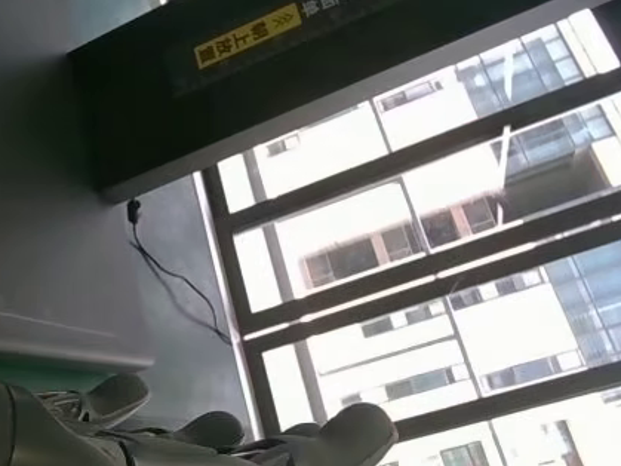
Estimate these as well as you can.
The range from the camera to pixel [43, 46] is 1.8 ft.
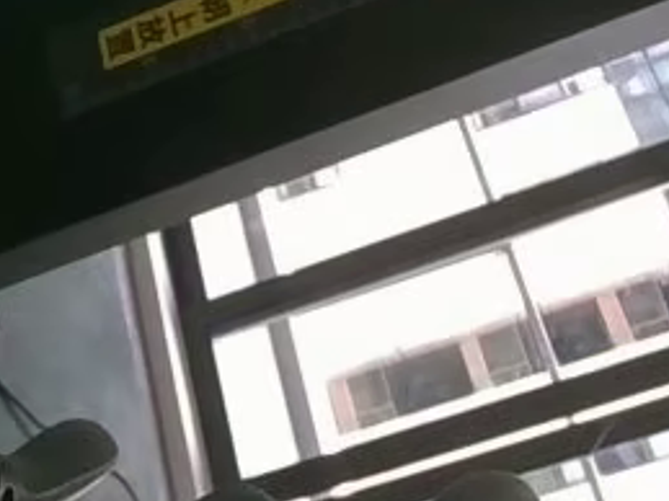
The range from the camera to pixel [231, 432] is 11.2 ft.
